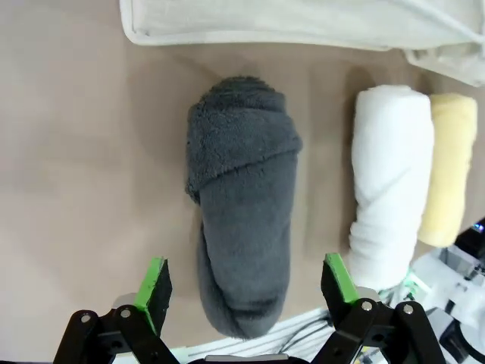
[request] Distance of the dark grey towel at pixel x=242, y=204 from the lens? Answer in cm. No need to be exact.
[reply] About 18 cm.
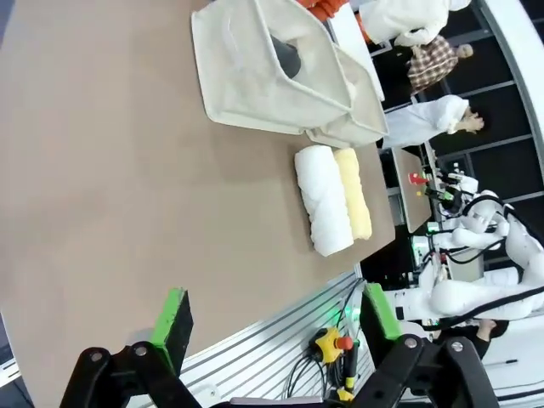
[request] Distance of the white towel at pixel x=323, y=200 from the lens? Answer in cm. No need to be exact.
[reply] About 57 cm.
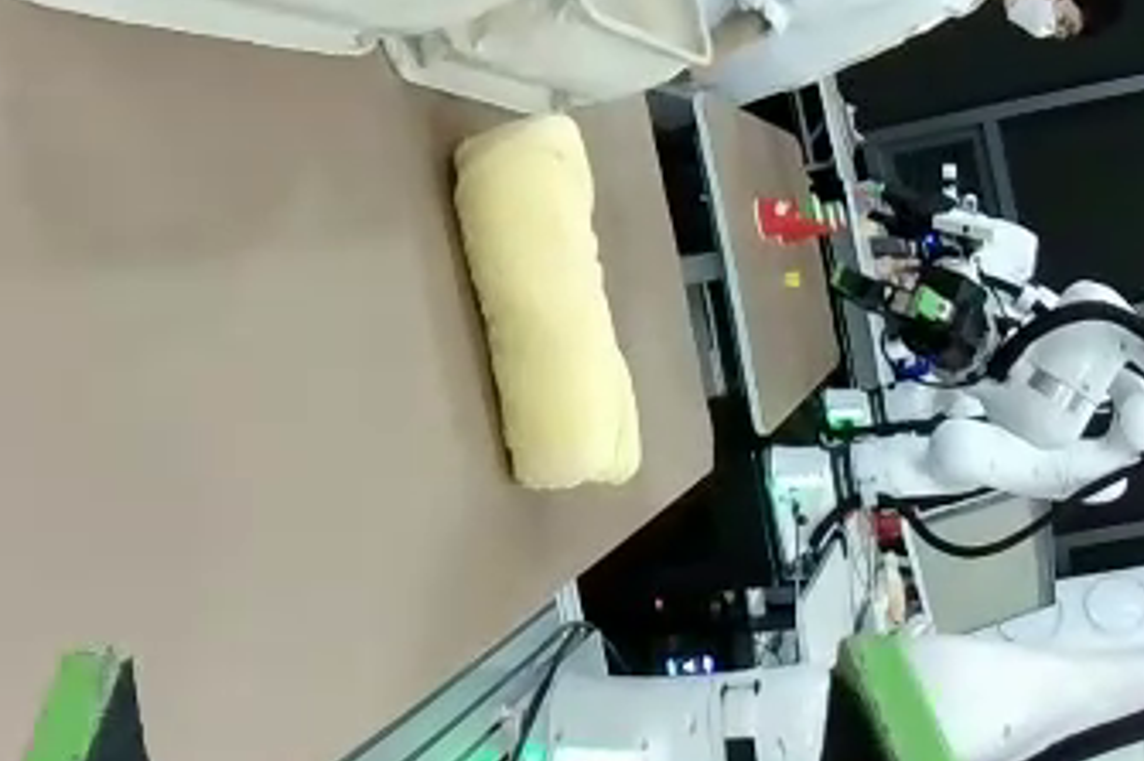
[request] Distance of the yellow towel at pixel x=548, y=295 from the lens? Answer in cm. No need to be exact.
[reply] About 69 cm.
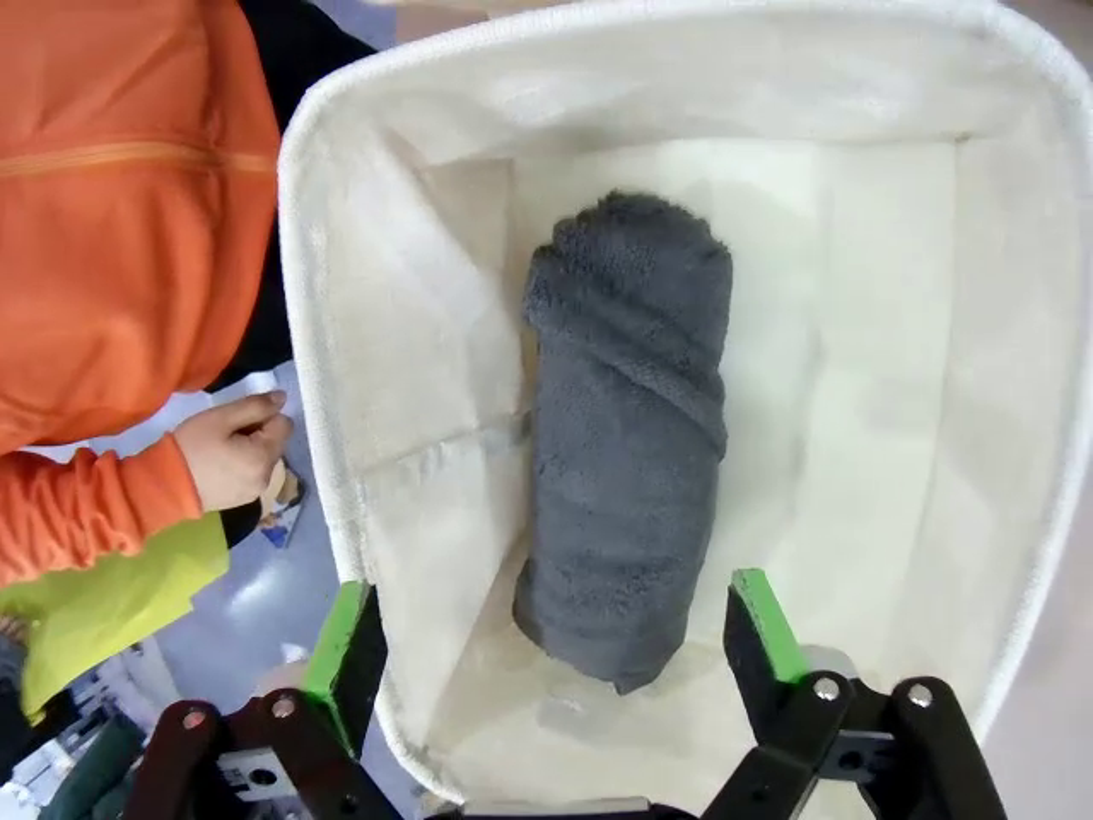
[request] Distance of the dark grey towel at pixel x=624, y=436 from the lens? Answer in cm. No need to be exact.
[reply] About 21 cm.
